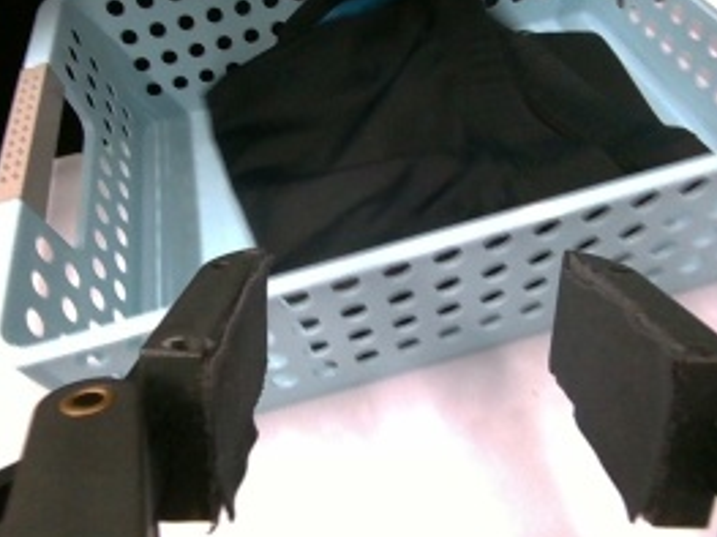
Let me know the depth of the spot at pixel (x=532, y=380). About 8.6 inches.
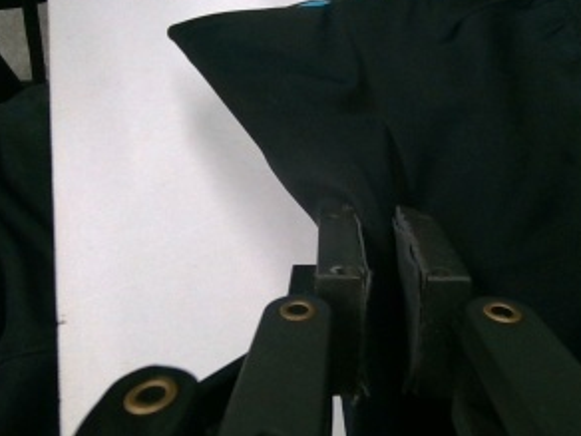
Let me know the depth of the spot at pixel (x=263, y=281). About 5.7 inches.
